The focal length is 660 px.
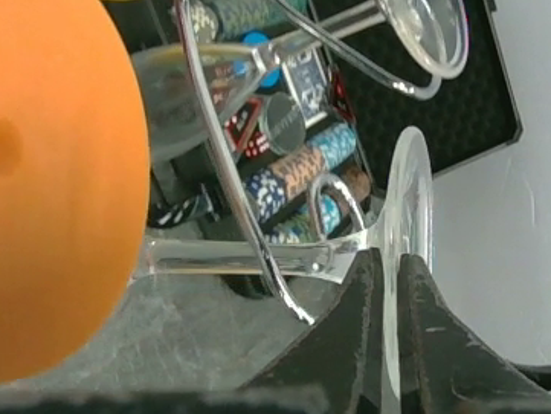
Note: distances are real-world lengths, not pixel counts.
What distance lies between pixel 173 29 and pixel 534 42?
543 millimetres

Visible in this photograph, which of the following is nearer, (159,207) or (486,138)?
(159,207)

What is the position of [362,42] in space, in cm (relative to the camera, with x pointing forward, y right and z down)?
(72.5, 9.7, -18.4)

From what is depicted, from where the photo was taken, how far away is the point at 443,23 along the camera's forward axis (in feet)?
0.857

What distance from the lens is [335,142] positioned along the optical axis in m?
0.679

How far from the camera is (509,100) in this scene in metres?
0.759

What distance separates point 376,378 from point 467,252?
2.828 ft

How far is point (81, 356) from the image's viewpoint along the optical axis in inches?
20.34

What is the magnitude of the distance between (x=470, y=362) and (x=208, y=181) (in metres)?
0.494

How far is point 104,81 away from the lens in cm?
13.7

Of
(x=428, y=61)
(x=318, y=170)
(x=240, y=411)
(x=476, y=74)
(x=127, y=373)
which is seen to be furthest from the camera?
(x=476, y=74)

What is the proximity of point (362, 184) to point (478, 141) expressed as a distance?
0.168 meters

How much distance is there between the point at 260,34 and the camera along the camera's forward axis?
24.39 inches

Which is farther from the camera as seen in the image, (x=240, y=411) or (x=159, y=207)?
(x=159, y=207)

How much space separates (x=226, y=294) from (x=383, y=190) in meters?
0.232

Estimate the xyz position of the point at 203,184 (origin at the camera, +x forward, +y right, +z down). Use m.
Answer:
(0.568, -0.056, -0.019)

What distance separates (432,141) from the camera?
0.758 metres

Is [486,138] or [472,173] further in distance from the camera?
[472,173]

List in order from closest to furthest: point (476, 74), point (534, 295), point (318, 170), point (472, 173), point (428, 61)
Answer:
1. point (428, 61)
2. point (318, 170)
3. point (476, 74)
4. point (534, 295)
5. point (472, 173)

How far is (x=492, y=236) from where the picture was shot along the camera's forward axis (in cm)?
88.2

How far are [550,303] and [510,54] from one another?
0.349 metres

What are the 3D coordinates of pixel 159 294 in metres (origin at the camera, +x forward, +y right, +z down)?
(0.574, -0.091, 0.071)

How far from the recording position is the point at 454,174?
3.032ft
